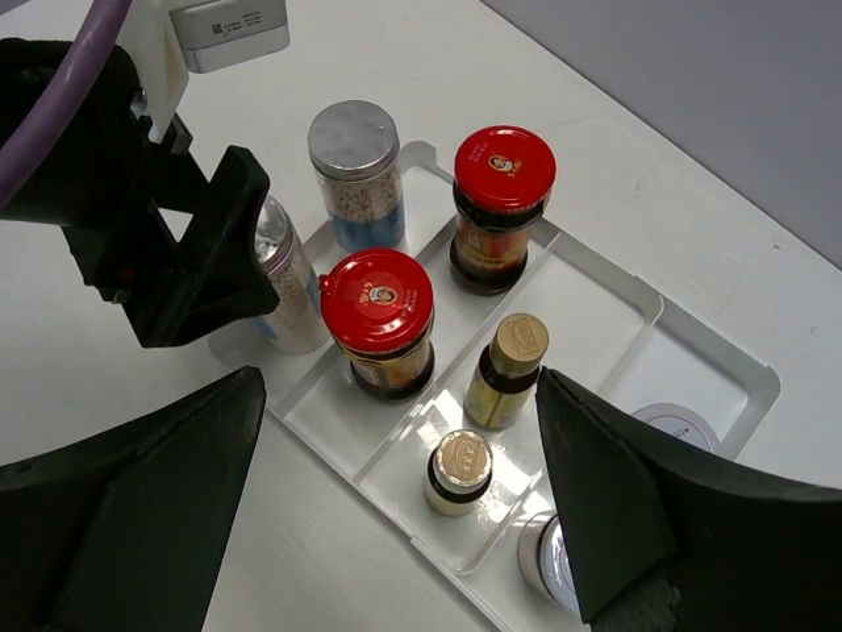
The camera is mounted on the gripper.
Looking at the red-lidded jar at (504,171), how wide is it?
Just about 5.7 centimetres.
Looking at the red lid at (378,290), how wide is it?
Just about 6.4 centimetres.
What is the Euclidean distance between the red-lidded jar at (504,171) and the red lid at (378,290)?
About 11.6 centimetres, straight-line.
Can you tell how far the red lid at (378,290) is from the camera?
About 29.9 centimetres from the camera.
